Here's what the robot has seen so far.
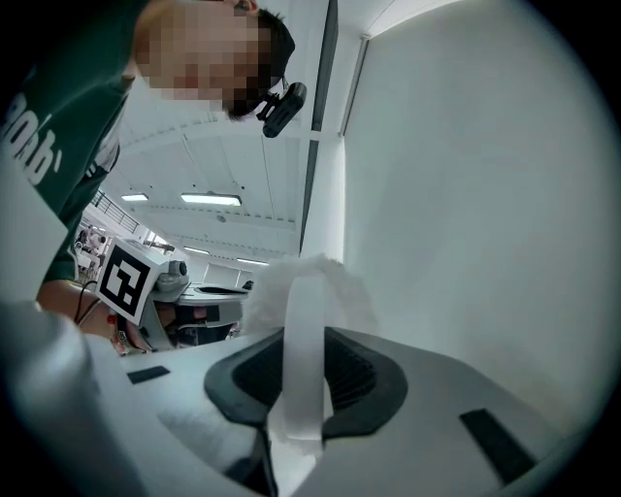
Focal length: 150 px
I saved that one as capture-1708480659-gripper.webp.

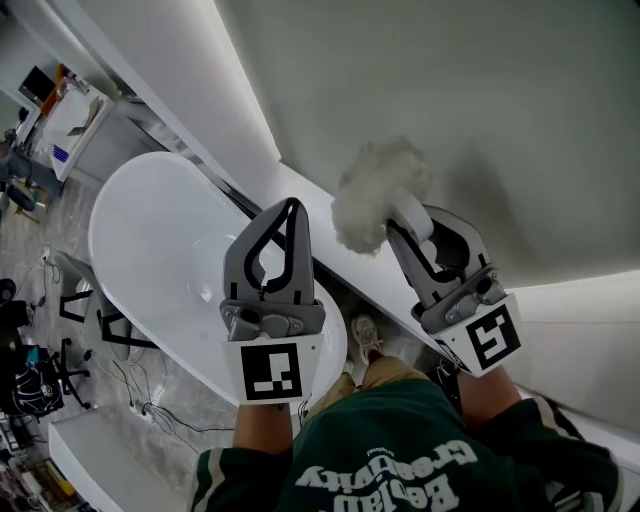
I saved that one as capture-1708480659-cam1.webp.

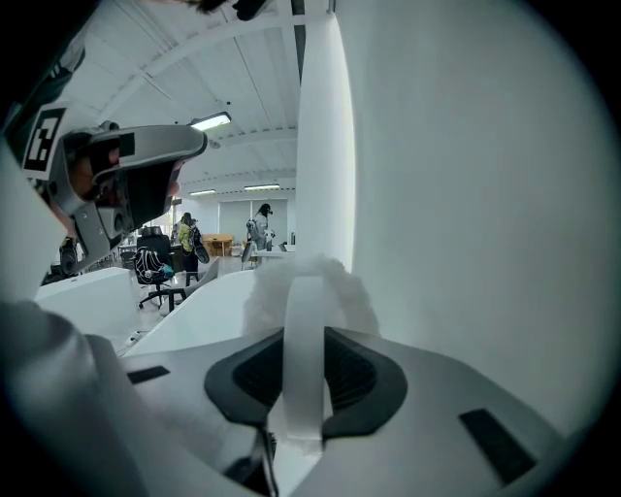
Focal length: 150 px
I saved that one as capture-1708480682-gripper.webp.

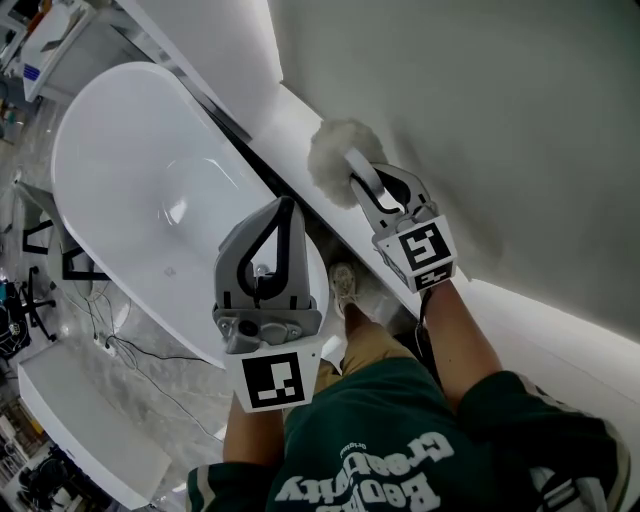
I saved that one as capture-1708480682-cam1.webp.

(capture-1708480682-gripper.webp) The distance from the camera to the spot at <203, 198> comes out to 5.59 metres.
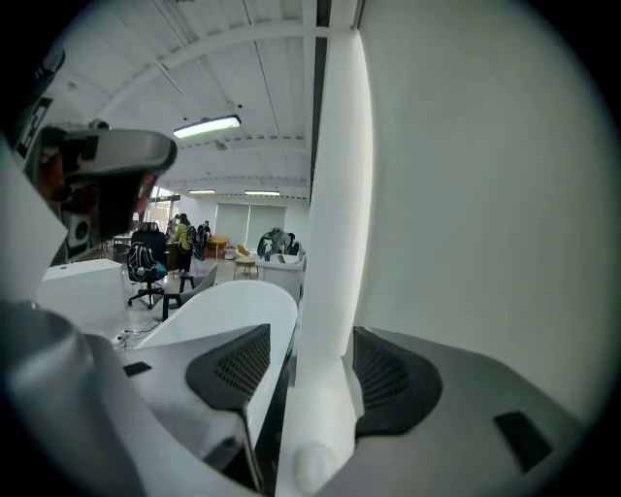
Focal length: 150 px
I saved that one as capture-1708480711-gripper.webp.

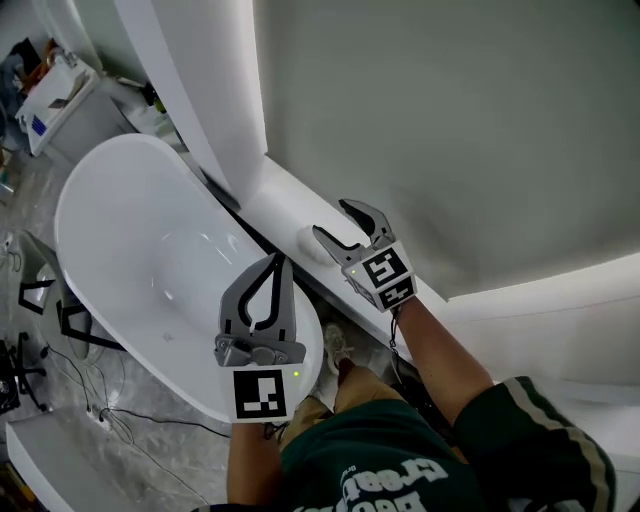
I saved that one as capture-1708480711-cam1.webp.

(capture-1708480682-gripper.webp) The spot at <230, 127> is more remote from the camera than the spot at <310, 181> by 1.49 metres.
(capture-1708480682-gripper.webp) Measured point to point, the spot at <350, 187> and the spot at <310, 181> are 0.12 metres apart.
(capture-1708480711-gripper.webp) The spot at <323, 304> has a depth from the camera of 0.45 metres.
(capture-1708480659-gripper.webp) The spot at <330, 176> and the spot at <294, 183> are 1.33 metres apart.
